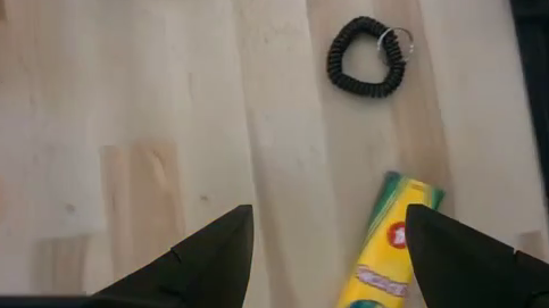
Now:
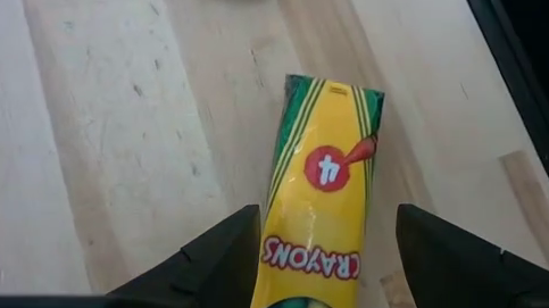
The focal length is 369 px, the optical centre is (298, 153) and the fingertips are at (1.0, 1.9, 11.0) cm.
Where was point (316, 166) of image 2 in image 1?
[394, 232]
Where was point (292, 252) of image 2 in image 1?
[372, 276]
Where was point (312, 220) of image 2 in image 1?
[385, 262]
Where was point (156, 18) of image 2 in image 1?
[314, 116]
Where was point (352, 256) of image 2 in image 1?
[404, 285]
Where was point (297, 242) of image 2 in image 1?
[376, 272]
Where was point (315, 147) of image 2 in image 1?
[395, 221]
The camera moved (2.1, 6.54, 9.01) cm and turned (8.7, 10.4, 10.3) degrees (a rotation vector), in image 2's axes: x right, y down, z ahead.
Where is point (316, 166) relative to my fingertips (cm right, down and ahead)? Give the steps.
Same point in image 1: (394, 232)
Lens distortion: small
Corrected for the turn = (394, 232) rotated by (-8.7, -10.4, -10.3) degrees = (345, 276)
Disparity in y = 276 - 166 = 110 px
Pixels from centre = 276 - 153 = 123 px
Depth = (focal length × move down - pixels from centre × move ahead) / disparity = (369 × 6.54 - 123 × 9.01) / 110 = (2413.26 - 1108.23) / 110 = 1305.03 / 110 = 11.9 cm
Right of the camera = (x - centre x) × depth / focal length = (316 - 298) × 11.9 / 369 = 0.6 cm
Down from the camera = (y - centre y) × depth / focal length = (166 - 153) × 11.9 / 369 = 0.4 cm
From the fingertips = (right, down, depth) - fingertips = (0.6, 0.4, 11.9) - (1.0, 1.9, 11.0) = (-0.4, -1.5, 0.9) cm
If I closed now, would that point be between the fingertips? maybe
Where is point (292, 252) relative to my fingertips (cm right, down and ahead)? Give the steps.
Same point in image 1: (372, 276)
Lens distortion: small
Corrected for the turn = (372, 276) rotated by (-8.7, -10.4, -10.3) degrees = (333, 328)
Disparity in y = 328 - 252 = 76 px
Pixels from centre = 328 - 153 = 175 px
Depth = (focal length × move down - pixels from centre × move ahead) / disparity = (369 × 6.54 - 175 × 9.01) / 76 = (2413.26 - 1576.75) / 76 = 836.51 / 76 = 11.0 cm
Right of the camera = (x - centre x) × depth / focal length = (292 - 298) × 11.0 / 369 = -0.2 cm
Down from the camera = (y - centre y) × depth / focal length = (252 - 153) × 11.0 / 369 = 3.0 cm
From the fingertips = (right, down, depth) - fingertips = (-0.2, 3.0, 11.0) - (1.0, 1.9, 11.0) = (-1.2, 1.1, 0.0) cm
If I closed now, would that point be between the fingertips? yes
